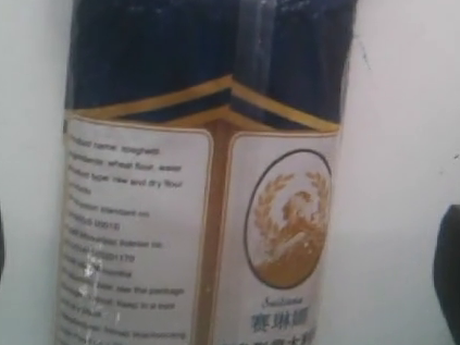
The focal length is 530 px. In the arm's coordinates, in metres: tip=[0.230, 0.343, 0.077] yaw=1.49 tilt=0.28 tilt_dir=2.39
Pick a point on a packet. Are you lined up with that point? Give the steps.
Packet: at (207, 137)
Spot straight below the gripper: (206, 204)
Error right in the picture ≈ 0.001 m
Error up in the picture ≈ 0.018 m
Picture right, in the arm's axes = (cos(yaw), sin(yaw)) = (cos(1.49), sin(1.49)) = (0.081, 0.997)
Picture up, in the arm's axes = (-sin(yaw), cos(yaw)) = (-0.997, 0.081)
Move = error right * picture right + error up * picture up = 0.001 * (0.081, 0.997) + 0.018 * (-0.997, 0.081) = (-0.018, 0.002) m
Goal = tip + move = (0.230, 0.343) + (-0.018, 0.002) = (0.212, 0.345) m
Distance to move = sqrt((-0.018)^2 + 0.002^2) = 0.018 m
Lined up (within 0.02 m)? 0.018 < 0.02, so yes
